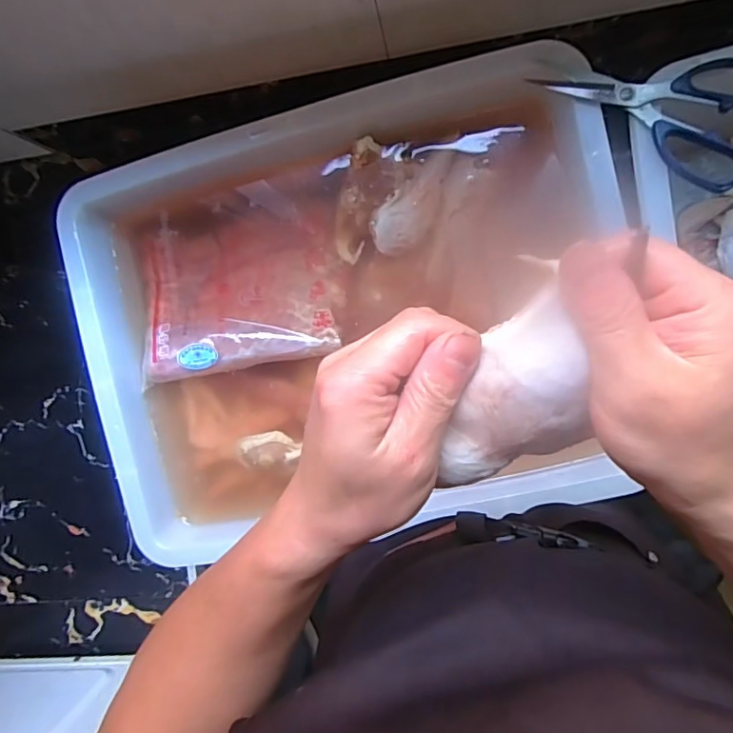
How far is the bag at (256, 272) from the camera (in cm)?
55.4
